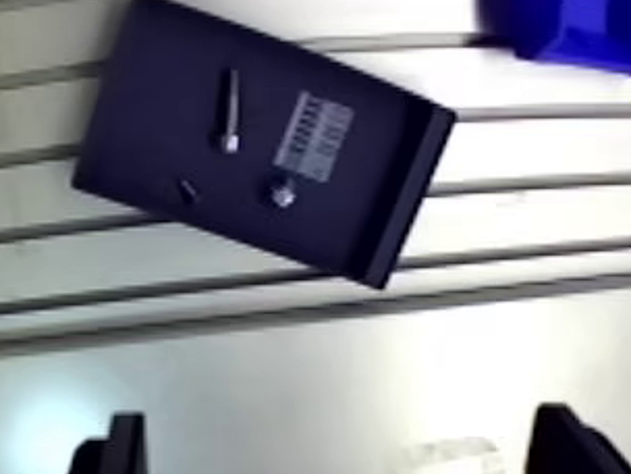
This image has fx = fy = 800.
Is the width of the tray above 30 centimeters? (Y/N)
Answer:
N
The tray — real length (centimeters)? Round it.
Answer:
My estimate is 21 centimeters.
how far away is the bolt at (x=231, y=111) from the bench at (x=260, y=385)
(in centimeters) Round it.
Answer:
19 centimeters or so.
